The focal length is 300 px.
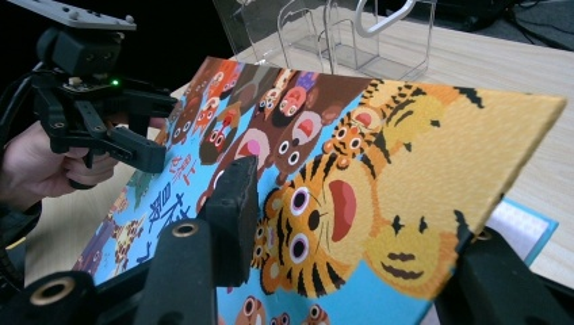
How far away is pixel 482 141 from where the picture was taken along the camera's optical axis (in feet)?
0.201

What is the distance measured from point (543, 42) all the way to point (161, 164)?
1.727 meters

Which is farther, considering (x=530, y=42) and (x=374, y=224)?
(x=530, y=42)

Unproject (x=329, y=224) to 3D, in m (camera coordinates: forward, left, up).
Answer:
(0.080, -0.012, -0.017)

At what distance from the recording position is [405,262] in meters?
0.062

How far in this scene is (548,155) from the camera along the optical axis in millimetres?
243

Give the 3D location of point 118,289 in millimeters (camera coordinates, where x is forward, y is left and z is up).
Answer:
(62, 35, -27)

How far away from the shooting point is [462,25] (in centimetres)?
150.7

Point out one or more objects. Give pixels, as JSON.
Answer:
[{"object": "clear acrylic divider rack", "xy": [352, 34]}]

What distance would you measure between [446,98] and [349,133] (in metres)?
0.027

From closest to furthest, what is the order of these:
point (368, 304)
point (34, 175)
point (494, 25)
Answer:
1. point (368, 304)
2. point (34, 175)
3. point (494, 25)

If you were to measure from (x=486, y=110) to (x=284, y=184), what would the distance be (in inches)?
2.36

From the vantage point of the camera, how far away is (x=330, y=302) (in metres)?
0.071

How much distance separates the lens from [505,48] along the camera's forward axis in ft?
1.159

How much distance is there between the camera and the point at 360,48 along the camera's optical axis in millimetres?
389

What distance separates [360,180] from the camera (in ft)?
0.254

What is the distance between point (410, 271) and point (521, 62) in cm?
38.3

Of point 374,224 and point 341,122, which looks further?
point 341,122
